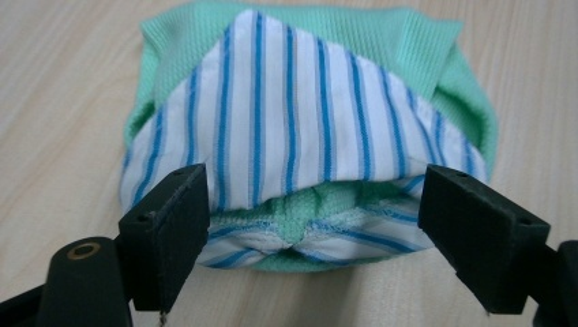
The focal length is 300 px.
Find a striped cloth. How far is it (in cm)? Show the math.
Location: (296, 119)
Edges: (182, 80), (396, 253)
Size in pixels = sqrt((396 - 182)**2 + (253 - 80)**2) = 275 px
Real size ~ 11.0 cm
Depth = focal length * real size / size in pixels = 300 * 11.0 / 275 = 12.0 cm
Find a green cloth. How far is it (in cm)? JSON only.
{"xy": [406, 41], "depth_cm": 14.7}
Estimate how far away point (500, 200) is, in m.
0.071
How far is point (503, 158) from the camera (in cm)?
15.1
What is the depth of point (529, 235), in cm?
6.3
